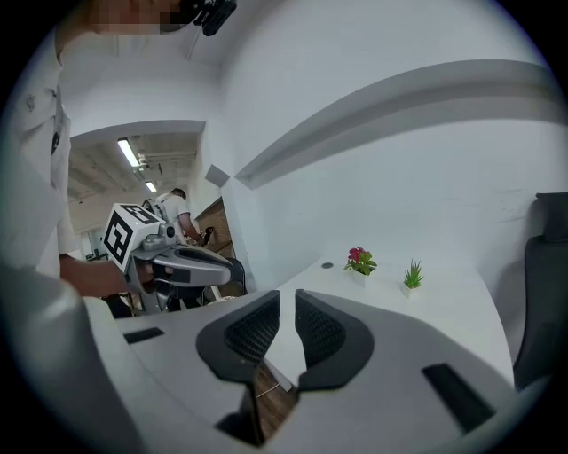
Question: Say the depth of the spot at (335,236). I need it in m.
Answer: 0.734m

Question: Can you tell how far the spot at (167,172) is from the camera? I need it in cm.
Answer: 316.0cm

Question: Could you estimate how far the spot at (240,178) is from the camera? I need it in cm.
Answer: 120.9cm

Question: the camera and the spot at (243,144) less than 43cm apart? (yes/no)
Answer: no

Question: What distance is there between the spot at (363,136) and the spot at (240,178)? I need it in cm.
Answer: 107.0cm

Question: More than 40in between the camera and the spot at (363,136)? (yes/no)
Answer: no

